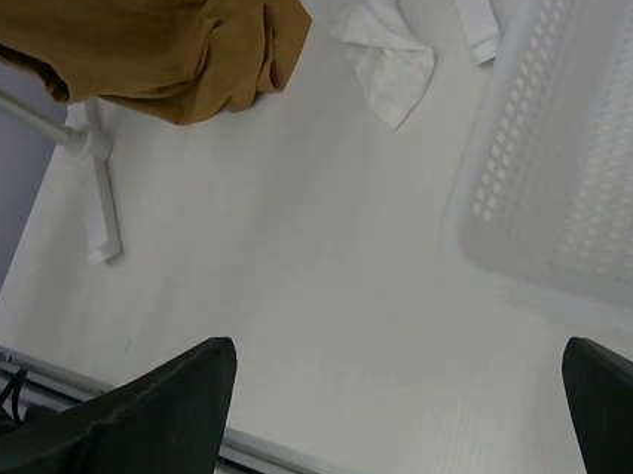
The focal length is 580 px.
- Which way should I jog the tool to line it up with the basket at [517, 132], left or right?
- That's right.
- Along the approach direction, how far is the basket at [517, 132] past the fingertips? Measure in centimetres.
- About 25.0 cm along the axis.
